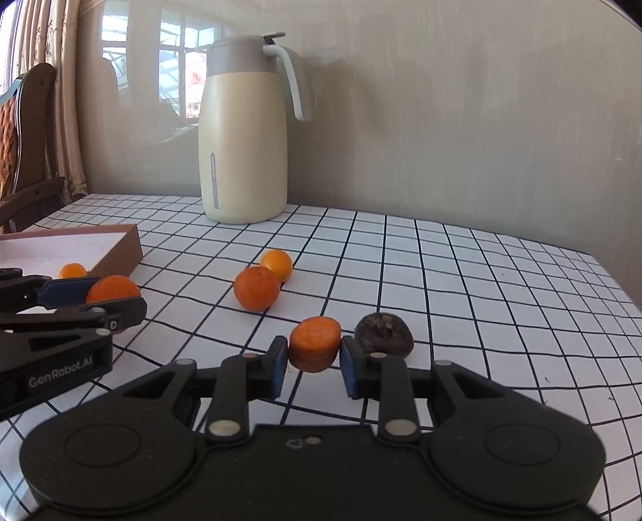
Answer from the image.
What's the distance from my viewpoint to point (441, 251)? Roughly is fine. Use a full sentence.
Relative to the camera, point (441, 251) sits at a depth of 15 in.
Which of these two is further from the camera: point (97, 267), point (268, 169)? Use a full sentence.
In terms of distance to the camera, between point (97, 267) and point (268, 169) the larger belongs to point (268, 169).
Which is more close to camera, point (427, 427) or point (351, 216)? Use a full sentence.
Between point (427, 427) and point (351, 216), the one that comes first in depth is point (427, 427).
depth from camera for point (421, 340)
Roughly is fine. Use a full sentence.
In this image, the depth of point (421, 340) is roughly 9 in.
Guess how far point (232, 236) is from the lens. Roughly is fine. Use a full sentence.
Relative to the camera, point (232, 236) sits at a depth of 15 in.
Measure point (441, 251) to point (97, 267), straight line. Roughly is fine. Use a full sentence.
The vector from point (441, 251) to point (97, 267) has a length of 16 in.
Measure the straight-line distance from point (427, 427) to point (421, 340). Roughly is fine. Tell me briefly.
distance from point (427, 427) to point (421, 340) is roughly 4 in
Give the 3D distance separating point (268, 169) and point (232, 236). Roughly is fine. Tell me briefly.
distance from point (268, 169) to point (232, 236) is roughly 4 in
